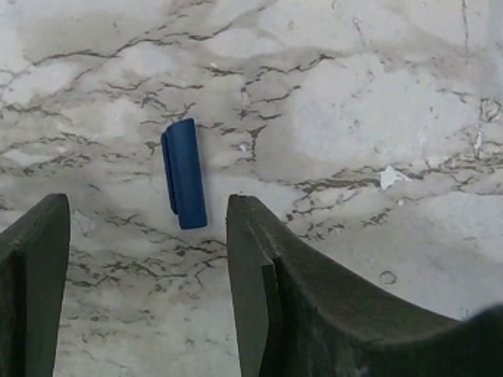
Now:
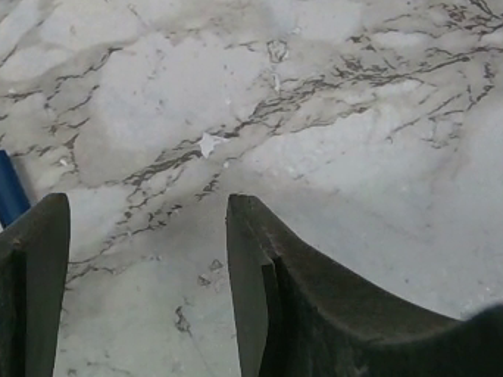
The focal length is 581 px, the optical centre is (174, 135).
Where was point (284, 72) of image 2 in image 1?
[489, 133]
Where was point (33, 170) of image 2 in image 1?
[211, 145]
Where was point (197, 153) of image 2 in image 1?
[376, 183]
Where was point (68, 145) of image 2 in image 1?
[252, 133]
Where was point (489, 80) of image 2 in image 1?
out of view
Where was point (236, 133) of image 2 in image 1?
[420, 176]
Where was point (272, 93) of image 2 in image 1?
[470, 150]
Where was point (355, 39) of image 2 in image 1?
out of view
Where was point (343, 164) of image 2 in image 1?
out of view
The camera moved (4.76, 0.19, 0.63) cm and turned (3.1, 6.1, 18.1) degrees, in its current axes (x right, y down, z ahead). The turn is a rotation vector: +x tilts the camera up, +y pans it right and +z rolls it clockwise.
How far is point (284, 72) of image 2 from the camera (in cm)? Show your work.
Same point in image 1: (489, 133)
Lens distortion: small
Corrected for the turn = (489, 133) rotated by (-3.1, -6.1, -18.1) degrees = (403, 80)
Shift in x = 403 - 284 = 119 px
Pixels from centre = 403 - 174 = 229 px
Depth = (focal length * move right - pixels from centre * move ahead) / shift = (581 * 4.76 - 229 * 0.63) / 119 = (2765.56 - 144.27) / 119 = 2621.29 / 119 = 22.0 cm
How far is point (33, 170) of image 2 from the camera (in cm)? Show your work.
Same point in image 1: (211, 145)
Lens distortion: small
Corrected for the turn = (211, 145) rotated by (-3.1, -6.1, -18.1) degrees = (156, 174)
Shift in x = 156 - 33 = 123 px
Pixels from centre = 156 - 174 = -18 px
Depth = (focal length * move right - pixels from centre * move ahead) / shift = (581 * 4.76 - (-18) * 0.63) / 123 = (2765.56 - (-11.34)) / 123 = 2776.9 / 123 = 22.6 cm
